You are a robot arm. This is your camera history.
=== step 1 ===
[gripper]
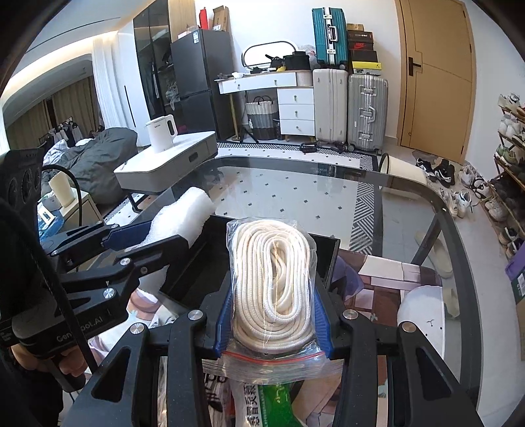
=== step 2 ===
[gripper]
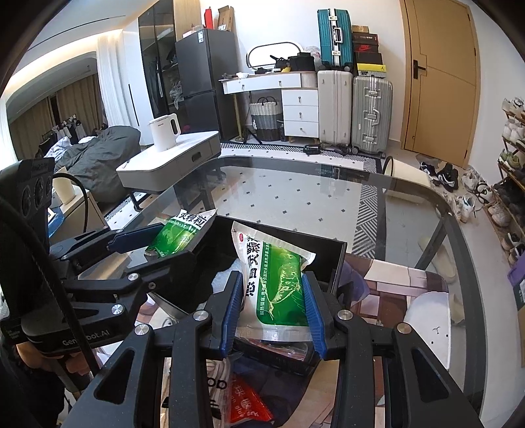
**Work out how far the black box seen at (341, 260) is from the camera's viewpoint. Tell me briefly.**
That's 6.6 in.

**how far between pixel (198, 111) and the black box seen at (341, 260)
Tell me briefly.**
roughly 96.6 in

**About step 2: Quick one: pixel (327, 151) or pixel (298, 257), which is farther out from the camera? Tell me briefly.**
Looks like pixel (327, 151).

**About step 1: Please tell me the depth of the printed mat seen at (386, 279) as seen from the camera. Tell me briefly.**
I'd say 9.2 in.

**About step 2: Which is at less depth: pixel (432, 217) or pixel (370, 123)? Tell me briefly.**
Pixel (432, 217), it seems.

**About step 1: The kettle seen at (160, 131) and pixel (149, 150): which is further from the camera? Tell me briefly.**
Pixel (149, 150) is the farther one.

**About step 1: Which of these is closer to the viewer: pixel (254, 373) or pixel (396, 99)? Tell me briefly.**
pixel (254, 373)

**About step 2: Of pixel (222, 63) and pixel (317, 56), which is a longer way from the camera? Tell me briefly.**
Pixel (222, 63) is the farther one.

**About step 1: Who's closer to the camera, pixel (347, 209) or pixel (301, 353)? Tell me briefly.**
Pretty sure it's pixel (301, 353).

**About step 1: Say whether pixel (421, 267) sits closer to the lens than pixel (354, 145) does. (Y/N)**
Y

